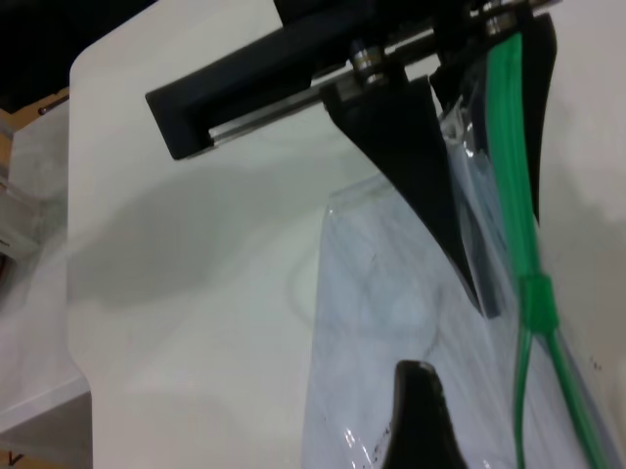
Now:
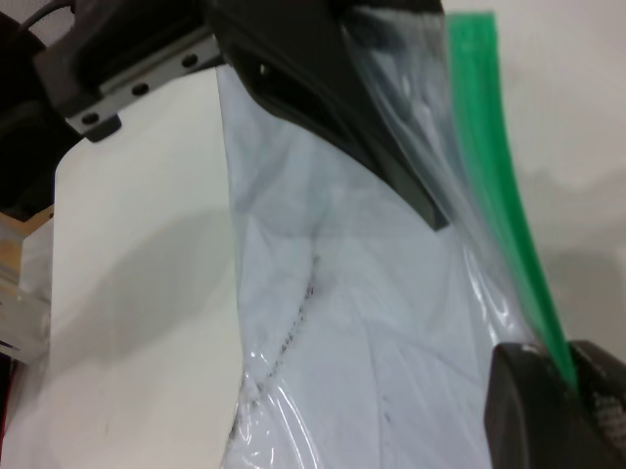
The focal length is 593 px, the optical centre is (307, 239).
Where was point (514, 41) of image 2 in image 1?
[585, 67]
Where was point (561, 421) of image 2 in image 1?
on the gripper
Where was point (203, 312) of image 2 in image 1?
[247, 273]
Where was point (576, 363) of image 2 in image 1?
on the gripper
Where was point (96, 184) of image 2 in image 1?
[139, 128]
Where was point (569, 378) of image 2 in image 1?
on the gripper
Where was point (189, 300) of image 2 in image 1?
[233, 260]
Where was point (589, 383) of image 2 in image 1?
on the gripper
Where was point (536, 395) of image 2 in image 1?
on the gripper
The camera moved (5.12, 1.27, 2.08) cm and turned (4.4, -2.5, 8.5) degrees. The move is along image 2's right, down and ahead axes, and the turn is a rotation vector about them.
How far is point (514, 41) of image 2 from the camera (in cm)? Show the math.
Same point in image 1: (585, 67)
Lens distortion: small
Corrected for the turn = (585, 67) rotated by (-4.4, 2.5, -8.5) degrees = (585, 72)
Parallax in x = 585 - 514 = 71 px
Pixels from centre = 585 - 307 = 278 px
Depth = (focal length * move right - pixels from centre * move ahead) / parallax = (593 * 5.12 - 278 * 2.08) / 71 = (3036.16 - 578.24) / 71 = 2457.92 / 71 = 34.6 cm
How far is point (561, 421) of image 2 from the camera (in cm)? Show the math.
Same point in image 1: it moves with the camera, so can't triangulate
Depth by eye: about 9.8 cm
